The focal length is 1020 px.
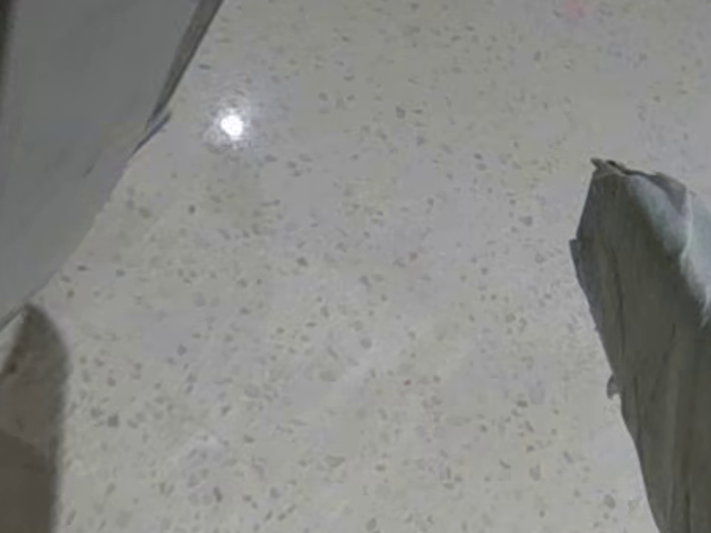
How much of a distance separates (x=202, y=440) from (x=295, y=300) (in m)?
0.059

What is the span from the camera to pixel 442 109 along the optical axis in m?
0.400

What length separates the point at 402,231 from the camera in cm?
36.4

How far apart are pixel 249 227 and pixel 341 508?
0.094 meters

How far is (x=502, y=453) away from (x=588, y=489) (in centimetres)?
3.1

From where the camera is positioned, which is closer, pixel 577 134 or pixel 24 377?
pixel 24 377

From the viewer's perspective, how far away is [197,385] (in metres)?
0.302

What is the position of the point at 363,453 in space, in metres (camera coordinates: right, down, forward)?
(0.001, 0.056, 0.316)

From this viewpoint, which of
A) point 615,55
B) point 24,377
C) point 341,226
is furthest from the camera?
point 615,55

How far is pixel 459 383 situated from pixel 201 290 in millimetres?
90

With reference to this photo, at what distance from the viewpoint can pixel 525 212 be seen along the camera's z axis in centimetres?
39.4

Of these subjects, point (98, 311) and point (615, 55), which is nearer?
point (98, 311)

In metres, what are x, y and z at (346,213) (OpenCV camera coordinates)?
(-0.005, -0.018, 0.356)

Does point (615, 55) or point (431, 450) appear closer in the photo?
point (431, 450)

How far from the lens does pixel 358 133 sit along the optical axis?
376mm

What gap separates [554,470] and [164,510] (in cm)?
13.1

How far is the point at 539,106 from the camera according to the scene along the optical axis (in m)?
0.424

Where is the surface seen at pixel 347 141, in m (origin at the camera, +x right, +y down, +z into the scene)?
(-0.004, -0.045, 0.372)

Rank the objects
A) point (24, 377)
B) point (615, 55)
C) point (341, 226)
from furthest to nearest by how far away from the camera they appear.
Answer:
point (615, 55) > point (341, 226) > point (24, 377)

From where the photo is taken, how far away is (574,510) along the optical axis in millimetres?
342

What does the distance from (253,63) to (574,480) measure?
0.178 meters

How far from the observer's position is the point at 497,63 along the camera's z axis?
42.5cm

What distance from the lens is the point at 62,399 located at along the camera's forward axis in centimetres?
28.1
